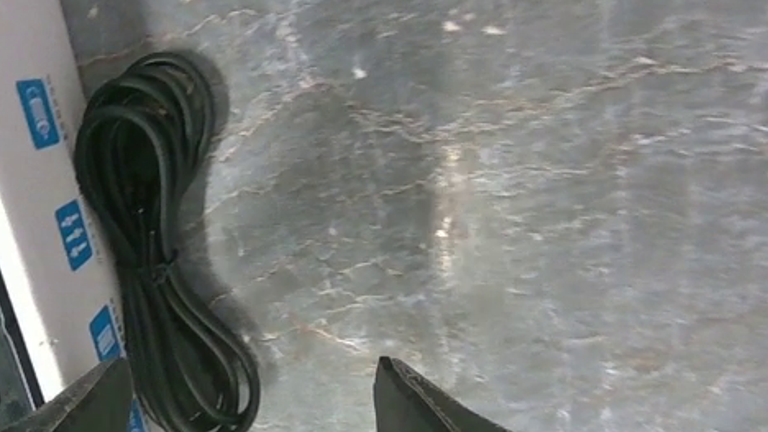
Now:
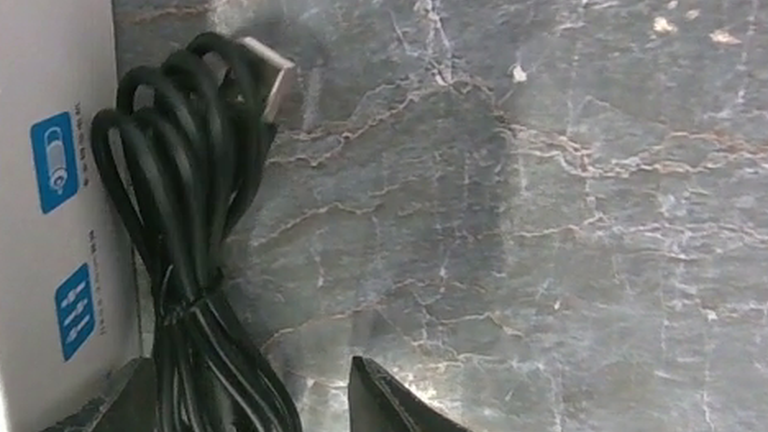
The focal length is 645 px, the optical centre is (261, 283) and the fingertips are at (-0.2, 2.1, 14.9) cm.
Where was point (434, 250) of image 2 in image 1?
[322, 214]
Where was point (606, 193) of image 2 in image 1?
[439, 152]
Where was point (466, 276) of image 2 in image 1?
[351, 232]
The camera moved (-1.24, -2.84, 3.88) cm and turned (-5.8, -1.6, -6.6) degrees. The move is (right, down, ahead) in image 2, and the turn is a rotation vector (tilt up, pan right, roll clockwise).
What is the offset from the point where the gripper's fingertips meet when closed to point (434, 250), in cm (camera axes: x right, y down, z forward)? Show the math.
In image 1: (322, 214)
Lens distortion: small
Without the rotation = (322, 214) rotated by (5.8, 1.6, 6.6) degrees = (353, 156)
Disparity in y = 156 - 250 = -94 px
Pixels from centre = 156 - 283 = -127 px
Depth = (focal length * move down - pixels from centre * move ahead) / disparity = (645 * (-2.84) - (-127) * 3.88) / (-94) = (-1831.8 - (-492.76)) / (-94) = -1339.04 / (-94) = 14.2 cm
Right of the camera = (x - centre x) * depth / focal length = (434 - 261) * 14.2 / 645 = 3.8 cm
Down from the camera = (y - centre y) * depth / focal length = (250 - 283) * 14.2 / 645 = -0.7 cm
Offset = (right, down, depth) - fingertips = (3.8, -0.7, 14.2) - (-0.2, 2.1, 14.9) = (4.0, -2.8, -0.7) cm
Between the fingers? no
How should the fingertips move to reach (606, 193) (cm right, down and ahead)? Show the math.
In image 1: (439, 152)
Lens distortion: small
Without the rotation = (439, 152) rotated by (5.8, 1.6, 6.6) degrees = (481, 104)
Disparity in x = 481 - 606 = -125 px
Pixels from centre = 481 - 261 = 220 px
Depth = (focal length * move right - pixels from centre * move ahead) / disparity = (645 * (-1.24) - 220 * 3.88) / (-125) = (-799.8 - 853.6) / (-125) = -1653.4 / (-125) = 13.2 cm
Right of the camera = (x - centre x) * depth / focal length = (606 - 261) * 13.2 / 645 = 7.1 cm
Down from the camera = (y - centre y) * depth / focal length = (193 - 283) * 13.2 / 645 = -1.8 cm
Offset = (right, down, depth) - fingertips = (7.1, -1.8, 13.2) - (-0.2, 2.1, 14.9) = (7.3, -3.9, -1.7) cm
Between the fingers? no
